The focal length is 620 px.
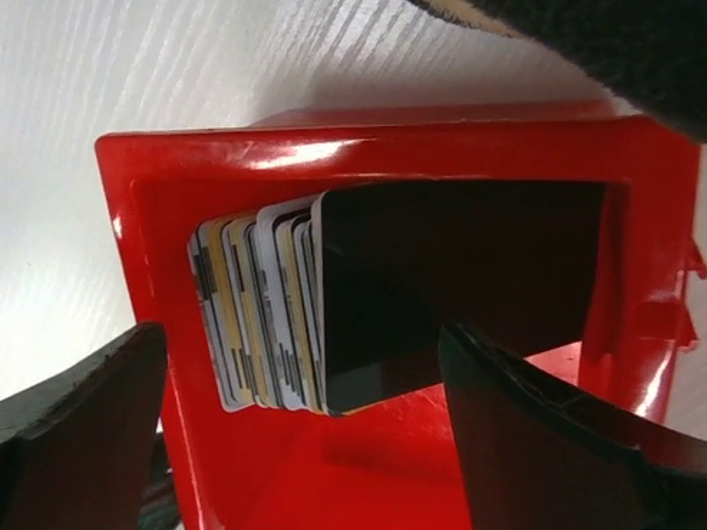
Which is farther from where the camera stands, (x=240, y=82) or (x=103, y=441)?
(x=240, y=82)

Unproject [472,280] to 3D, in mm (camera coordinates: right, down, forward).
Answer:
(28, 4, 151)

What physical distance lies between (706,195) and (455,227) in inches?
3.21

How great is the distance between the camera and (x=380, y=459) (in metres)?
0.25

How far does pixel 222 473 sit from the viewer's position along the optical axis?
18.5 cm

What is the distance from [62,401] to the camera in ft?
0.29

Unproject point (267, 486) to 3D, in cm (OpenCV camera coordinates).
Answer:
(-3.0, 7.7, 21.3)

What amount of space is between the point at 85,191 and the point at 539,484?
0.22 m

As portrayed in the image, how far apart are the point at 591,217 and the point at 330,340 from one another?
2.82 inches

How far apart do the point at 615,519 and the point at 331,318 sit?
0.271ft

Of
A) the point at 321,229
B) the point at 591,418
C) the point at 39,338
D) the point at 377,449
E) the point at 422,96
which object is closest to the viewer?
the point at 591,418

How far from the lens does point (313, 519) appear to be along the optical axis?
8.78 inches

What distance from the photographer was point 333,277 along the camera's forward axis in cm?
13.7

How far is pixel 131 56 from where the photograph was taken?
214 millimetres

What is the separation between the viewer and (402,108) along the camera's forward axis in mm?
193

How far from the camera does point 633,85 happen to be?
75 millimetres

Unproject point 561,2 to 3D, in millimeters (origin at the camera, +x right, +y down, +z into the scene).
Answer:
(21, -27, 65)

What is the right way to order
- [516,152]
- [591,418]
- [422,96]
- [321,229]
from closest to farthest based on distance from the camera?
1. [591,418]
2. [516,152]
3. [321,229]
4. [422,96]

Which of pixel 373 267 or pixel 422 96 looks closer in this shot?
pixel 373 267

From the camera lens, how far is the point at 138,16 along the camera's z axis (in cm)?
20.7

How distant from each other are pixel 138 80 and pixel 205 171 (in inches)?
4.05

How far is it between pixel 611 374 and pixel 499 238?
0.133 ft

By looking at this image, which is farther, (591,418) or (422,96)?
(422,96)
